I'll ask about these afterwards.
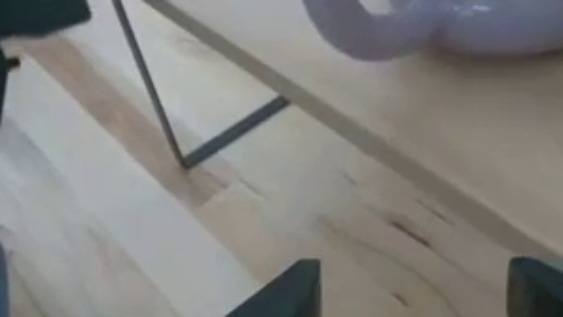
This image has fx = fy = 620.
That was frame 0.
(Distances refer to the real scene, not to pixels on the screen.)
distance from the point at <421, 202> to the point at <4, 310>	0.24 meters
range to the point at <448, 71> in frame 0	0.21 meters
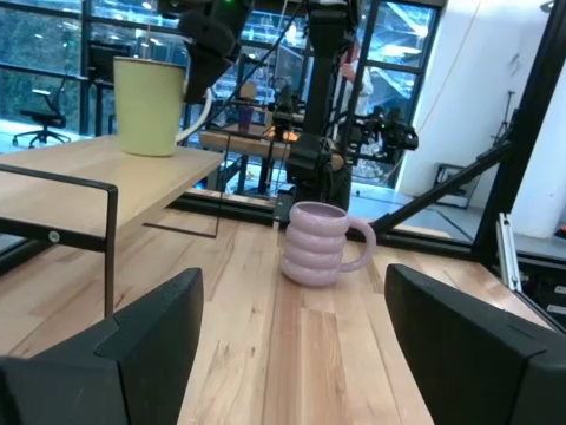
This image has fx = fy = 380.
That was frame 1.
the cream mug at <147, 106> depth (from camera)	0.47 meters
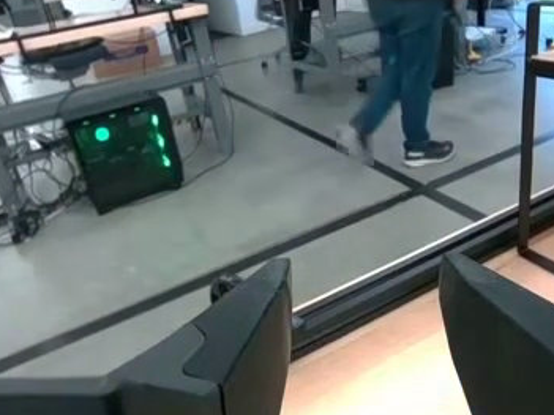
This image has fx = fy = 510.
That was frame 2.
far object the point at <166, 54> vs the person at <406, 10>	The point at <166, 54>
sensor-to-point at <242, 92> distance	4.02 meters
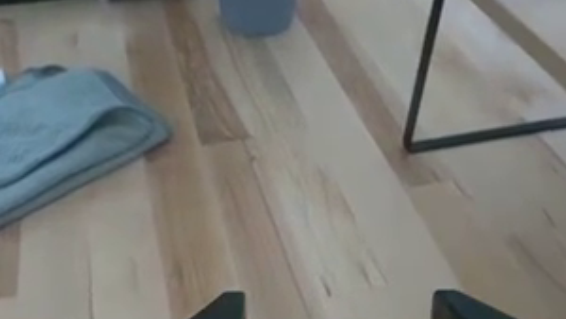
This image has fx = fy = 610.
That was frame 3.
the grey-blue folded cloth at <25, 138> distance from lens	0.46 meters
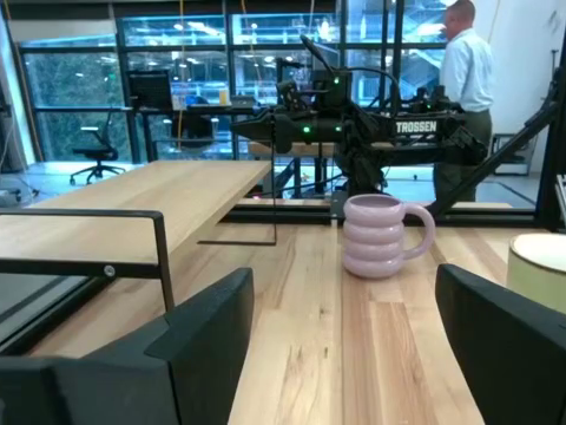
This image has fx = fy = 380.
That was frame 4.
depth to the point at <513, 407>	0.07 meters
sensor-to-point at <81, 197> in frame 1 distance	0.30 meters
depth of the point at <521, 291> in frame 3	0.37 meters
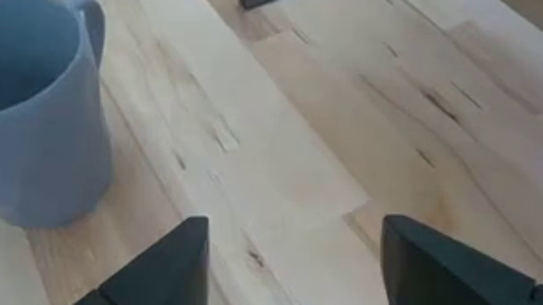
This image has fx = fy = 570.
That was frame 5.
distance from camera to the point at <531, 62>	0.39 meters
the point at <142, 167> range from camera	0.33 meters
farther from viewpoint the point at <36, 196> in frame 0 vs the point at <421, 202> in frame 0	The point at <36, 196> in frame 0
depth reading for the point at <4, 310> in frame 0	0.36 meters
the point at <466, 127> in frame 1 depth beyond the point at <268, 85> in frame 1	0.98 meters
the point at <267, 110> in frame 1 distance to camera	2.69 meters
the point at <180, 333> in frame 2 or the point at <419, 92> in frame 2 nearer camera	The point at <180, 333> in frame 2
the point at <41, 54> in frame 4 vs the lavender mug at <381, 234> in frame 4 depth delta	3.73 meters
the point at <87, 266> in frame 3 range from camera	0.38 meters
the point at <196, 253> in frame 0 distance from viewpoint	0.37 meters
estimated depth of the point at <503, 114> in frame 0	0.19 meters
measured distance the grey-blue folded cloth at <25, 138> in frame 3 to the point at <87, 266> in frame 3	0.13 meters
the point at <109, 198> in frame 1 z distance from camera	0.23 meters
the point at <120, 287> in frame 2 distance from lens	1.90 meters
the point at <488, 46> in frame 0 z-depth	0.20 meters
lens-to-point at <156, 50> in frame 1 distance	3.84 meters
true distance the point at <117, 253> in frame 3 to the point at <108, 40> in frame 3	0.28 meters
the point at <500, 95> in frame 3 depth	0.54 meters
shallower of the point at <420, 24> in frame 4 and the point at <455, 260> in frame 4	The point at <455, 260> in frame 4
